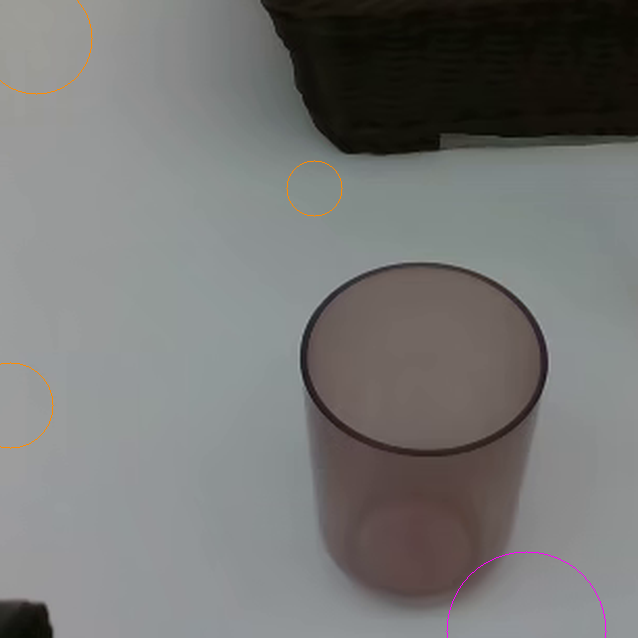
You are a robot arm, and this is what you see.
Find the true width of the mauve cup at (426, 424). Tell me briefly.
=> My estimate is 6.2 centimetres.
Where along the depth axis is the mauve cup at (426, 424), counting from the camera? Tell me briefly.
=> 41.3 centimetres from the camera.
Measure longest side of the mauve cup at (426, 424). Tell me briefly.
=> About 10.9 centimetres.
